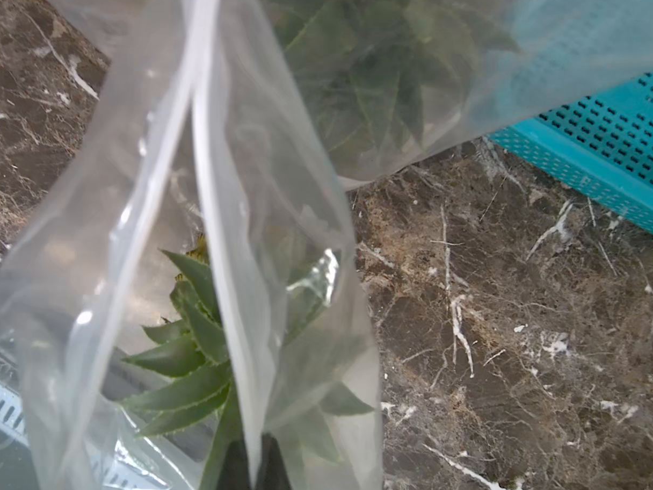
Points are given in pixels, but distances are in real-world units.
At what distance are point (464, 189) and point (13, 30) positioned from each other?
0.452 m

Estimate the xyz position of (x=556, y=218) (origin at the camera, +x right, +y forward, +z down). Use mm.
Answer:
(229, 431, -24)

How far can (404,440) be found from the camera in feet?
1.345

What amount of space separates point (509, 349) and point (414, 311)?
113 millimetres

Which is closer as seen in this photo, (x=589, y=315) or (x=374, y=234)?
(x=374, y=234)

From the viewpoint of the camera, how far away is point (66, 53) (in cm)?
29.3

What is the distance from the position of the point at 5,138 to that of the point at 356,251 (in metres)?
0.352

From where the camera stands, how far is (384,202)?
382 millimetres

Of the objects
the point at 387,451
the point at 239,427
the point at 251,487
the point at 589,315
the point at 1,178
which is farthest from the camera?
the point at 589,315

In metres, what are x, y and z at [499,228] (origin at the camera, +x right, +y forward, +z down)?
(0.171, 0.416, -0.015)

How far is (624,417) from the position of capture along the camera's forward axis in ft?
1.553

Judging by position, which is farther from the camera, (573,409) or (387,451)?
(573,409)

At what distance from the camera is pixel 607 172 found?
0.312 meters

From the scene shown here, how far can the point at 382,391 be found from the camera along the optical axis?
399 mm

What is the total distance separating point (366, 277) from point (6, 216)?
0.357m

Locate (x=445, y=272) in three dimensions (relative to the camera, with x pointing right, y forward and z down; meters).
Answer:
(0.117, 0.405, 0.027)

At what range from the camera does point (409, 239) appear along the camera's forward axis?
0.392 m

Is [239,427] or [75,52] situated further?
[75,52]

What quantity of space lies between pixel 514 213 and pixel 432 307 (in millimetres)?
122

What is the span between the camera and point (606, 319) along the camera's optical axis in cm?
45.6

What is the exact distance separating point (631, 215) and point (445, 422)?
10.26 inches

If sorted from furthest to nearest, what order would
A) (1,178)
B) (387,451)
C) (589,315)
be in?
(589,315)
(387,451)
(1,178)

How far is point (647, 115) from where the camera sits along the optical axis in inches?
17.40
